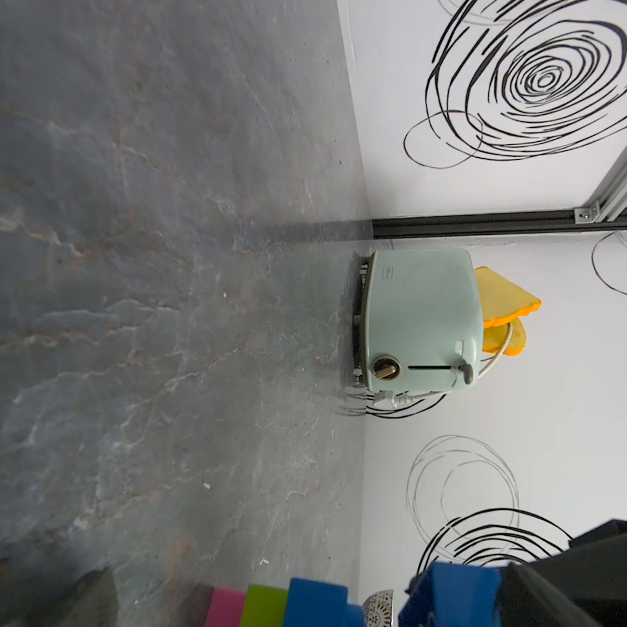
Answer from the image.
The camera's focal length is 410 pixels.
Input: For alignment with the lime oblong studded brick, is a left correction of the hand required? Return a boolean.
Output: true
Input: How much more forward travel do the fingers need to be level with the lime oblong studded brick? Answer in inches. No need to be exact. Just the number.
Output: 1
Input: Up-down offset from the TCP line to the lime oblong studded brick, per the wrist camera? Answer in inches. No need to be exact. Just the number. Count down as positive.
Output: 2
